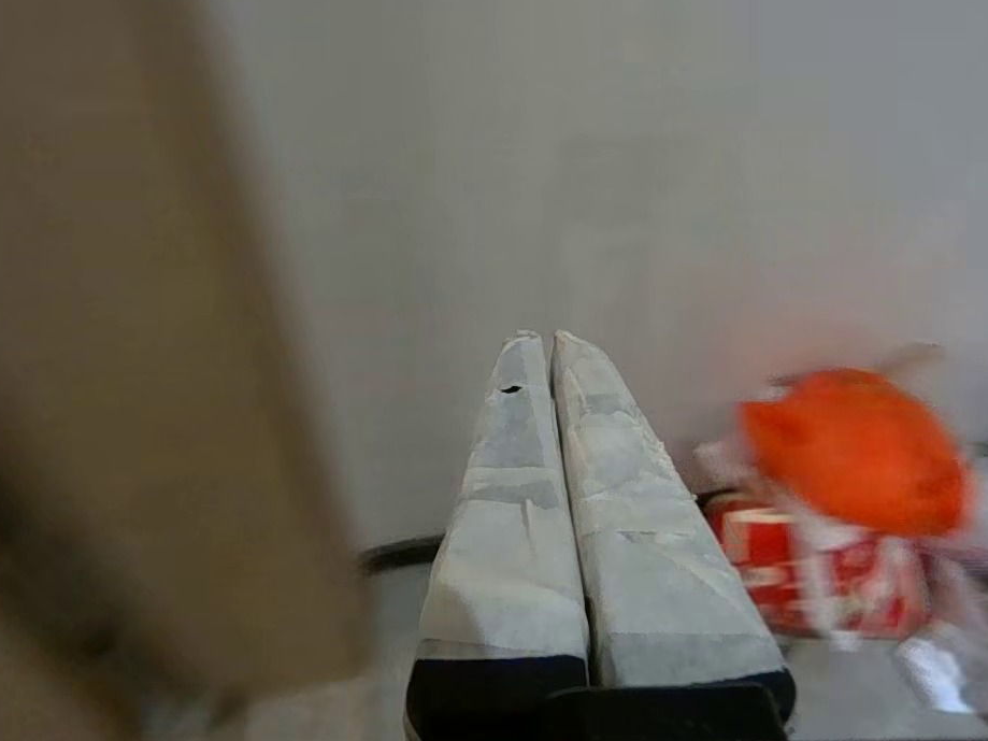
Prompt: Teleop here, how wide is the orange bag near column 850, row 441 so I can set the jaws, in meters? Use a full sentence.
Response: Side to side, the width of the orange bag near column 850, row 441 is about 0.230 m.

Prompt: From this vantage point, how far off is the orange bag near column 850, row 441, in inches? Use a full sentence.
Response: Seen from the camera, the orange bag near column 850, row 441 lies at a depth of 27.2 in.

